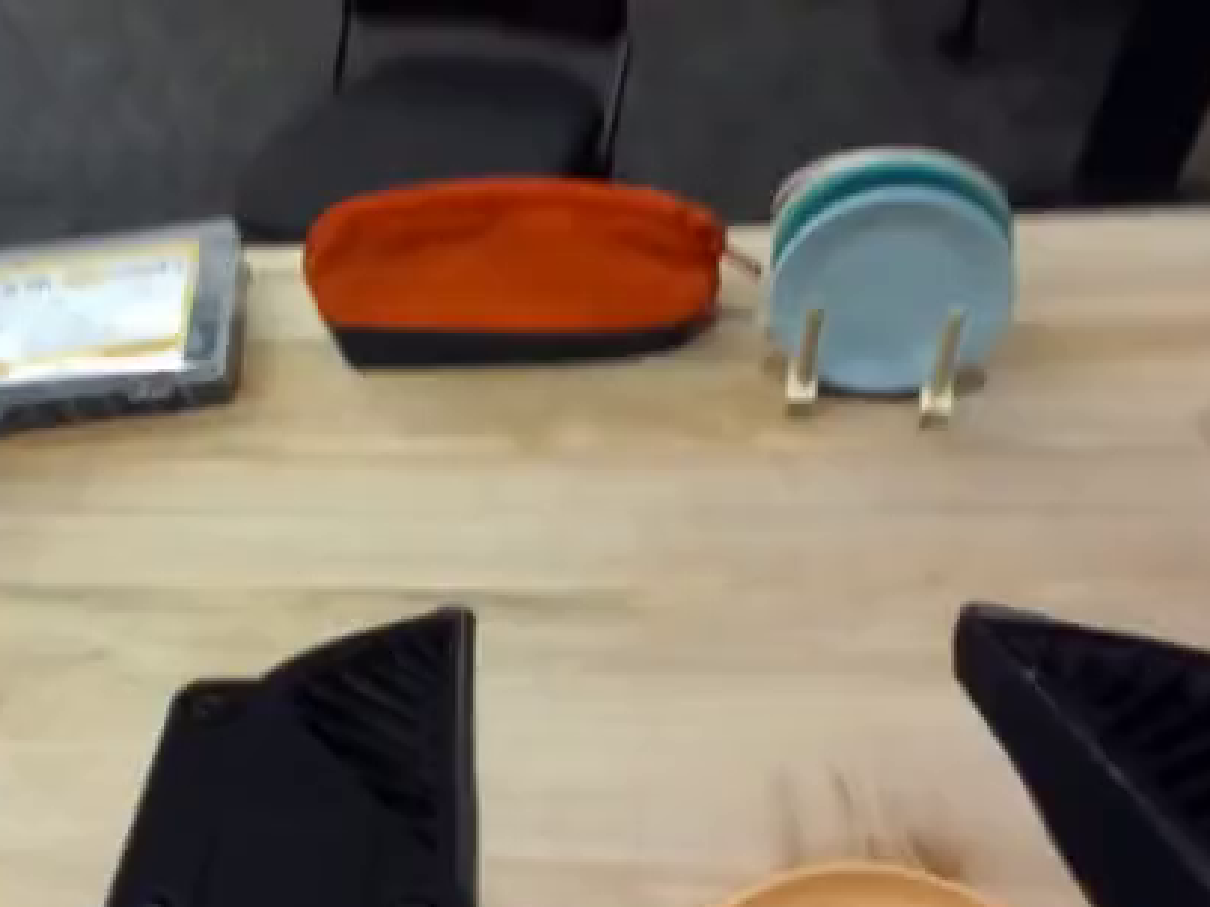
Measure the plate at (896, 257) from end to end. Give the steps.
Physical size ~ 11.3 cm
Opposite edges: (768, 291), (1012, 291)
Size in pixels = 1012 - 768 = 244 px
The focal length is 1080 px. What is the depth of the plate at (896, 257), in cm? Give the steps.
Distance = focal length * physical size / size in pixels = 1080 * 11.3 / 244 = 50.0 cm
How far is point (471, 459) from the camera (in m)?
0.602
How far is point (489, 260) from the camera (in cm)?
59.3
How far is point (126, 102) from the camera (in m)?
2.390
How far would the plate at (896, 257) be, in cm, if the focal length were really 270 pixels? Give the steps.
Distance = focal length * physical size / size in pixels = 270 * 11.3 / 244 = 12.5 cm
